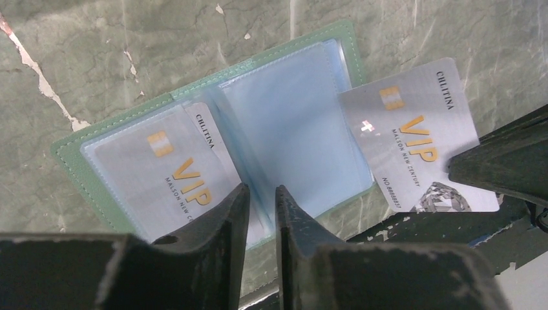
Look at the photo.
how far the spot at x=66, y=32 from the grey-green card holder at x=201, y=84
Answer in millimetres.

59

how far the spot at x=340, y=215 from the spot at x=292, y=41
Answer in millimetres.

114

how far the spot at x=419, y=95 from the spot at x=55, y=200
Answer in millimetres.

177

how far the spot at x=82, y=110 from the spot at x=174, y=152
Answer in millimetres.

46

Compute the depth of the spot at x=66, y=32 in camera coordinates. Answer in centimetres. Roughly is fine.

12

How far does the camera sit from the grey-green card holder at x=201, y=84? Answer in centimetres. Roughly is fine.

14

